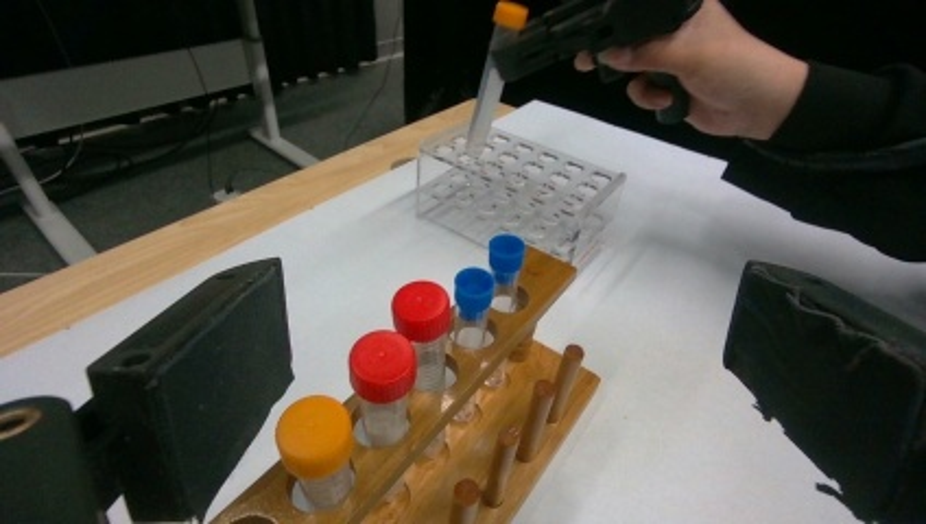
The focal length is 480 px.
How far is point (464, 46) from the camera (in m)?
1.484
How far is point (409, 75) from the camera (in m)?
1.560
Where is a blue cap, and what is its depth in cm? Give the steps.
Location: (475, 282)
Opposite edges: (473, 267), (473, 315)
Size in the image = 315 - 267 = 48 px
Physical size ≈ 2.0 cm
Depth = focal length * physical size / size in the image = 480 * 2.0 / 48 = 20.0 cm
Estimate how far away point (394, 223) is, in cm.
43.1
